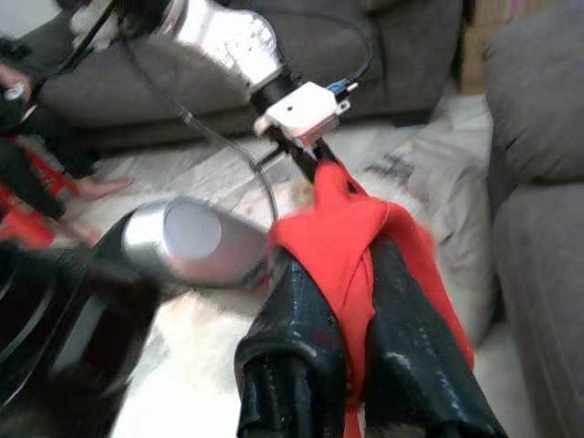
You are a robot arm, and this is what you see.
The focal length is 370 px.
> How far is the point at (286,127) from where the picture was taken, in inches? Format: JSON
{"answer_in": 12}
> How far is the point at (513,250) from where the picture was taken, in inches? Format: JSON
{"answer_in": 21}
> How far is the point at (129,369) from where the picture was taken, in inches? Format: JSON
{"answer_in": 11}
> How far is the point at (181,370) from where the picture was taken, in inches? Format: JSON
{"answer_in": 41}
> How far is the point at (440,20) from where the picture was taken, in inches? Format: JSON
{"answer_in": 40}
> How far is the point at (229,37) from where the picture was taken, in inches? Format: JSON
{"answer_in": 13}
